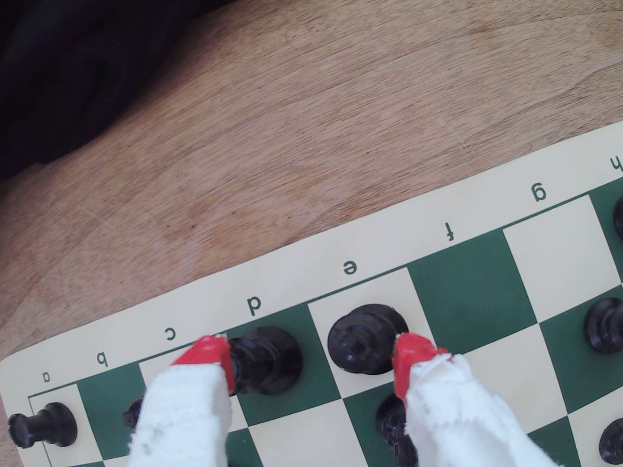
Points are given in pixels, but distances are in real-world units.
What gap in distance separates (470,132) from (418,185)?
0.030 m

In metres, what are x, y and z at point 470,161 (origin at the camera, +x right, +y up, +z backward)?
(0.059, 0.027, -0.192)

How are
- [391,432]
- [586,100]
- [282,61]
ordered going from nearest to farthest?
[391,432], [586,100], [282,61]

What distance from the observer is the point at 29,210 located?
0.756 ft

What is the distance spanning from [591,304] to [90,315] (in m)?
0.204

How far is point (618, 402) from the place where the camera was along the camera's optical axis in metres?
0.163

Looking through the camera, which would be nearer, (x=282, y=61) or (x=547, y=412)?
(x=547, y=412)

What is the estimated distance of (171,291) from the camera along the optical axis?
206mm

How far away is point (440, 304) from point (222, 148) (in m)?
0.105

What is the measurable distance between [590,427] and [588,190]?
92 mm

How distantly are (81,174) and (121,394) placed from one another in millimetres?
102

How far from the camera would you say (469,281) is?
183 millimetres

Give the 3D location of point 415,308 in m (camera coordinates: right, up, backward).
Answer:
(0.036, -0.027, -0.185)

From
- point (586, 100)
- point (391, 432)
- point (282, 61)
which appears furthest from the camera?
point (282, 61)

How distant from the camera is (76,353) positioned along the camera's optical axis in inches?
8.25

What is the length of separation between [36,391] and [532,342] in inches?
8.60

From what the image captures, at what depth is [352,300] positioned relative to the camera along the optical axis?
7.50 inches

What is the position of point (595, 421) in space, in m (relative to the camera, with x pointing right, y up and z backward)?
(0.105, -0.071, -0.163)

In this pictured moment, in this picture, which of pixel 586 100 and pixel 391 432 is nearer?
pixel 391 432

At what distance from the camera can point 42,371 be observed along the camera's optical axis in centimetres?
21.2

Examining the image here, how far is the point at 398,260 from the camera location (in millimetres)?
190

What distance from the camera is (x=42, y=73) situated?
195mm
